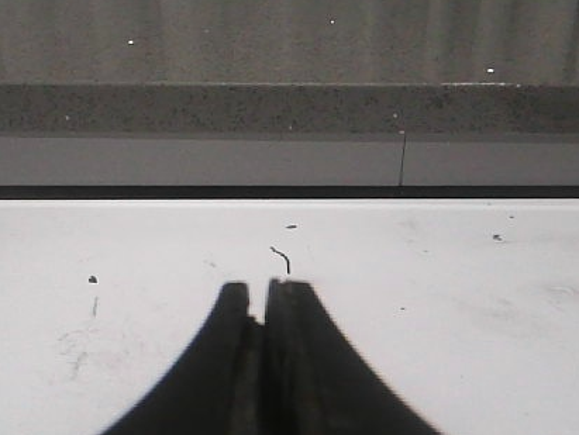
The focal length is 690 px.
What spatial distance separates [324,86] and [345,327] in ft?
0.610

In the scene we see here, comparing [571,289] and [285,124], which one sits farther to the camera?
[285,124]

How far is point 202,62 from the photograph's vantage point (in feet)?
1.798

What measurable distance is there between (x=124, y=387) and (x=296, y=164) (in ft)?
0.786

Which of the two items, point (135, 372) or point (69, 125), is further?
point (69, 125)

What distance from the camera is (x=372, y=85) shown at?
0.506 metres

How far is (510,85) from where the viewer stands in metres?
0.508

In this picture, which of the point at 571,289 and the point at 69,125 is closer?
the point at 571,289

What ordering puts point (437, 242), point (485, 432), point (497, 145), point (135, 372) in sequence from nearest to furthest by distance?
point (485, 432) < point (135, 372) < point (437, 242) < point (497, 145)

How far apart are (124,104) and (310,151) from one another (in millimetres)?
146

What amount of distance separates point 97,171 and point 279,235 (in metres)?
0.156

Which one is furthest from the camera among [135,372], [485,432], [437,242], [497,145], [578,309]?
[497,145]

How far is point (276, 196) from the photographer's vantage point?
55.8cm

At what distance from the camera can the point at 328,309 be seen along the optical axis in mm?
427

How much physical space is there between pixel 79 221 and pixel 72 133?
0.068 metres

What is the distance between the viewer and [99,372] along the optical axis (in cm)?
37.3

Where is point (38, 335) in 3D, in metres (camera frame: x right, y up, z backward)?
(-0.144, -0.067, -0.398)

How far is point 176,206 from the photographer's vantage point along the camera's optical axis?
0.537 metres

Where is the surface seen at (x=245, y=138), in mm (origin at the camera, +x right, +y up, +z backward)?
(-34, 61, -528)

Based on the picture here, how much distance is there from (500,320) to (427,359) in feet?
0.202

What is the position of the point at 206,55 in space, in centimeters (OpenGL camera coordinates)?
(-6.9, 13.5, -56.8)

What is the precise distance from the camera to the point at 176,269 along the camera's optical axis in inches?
18.18

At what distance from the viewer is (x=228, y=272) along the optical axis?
1.508 ft
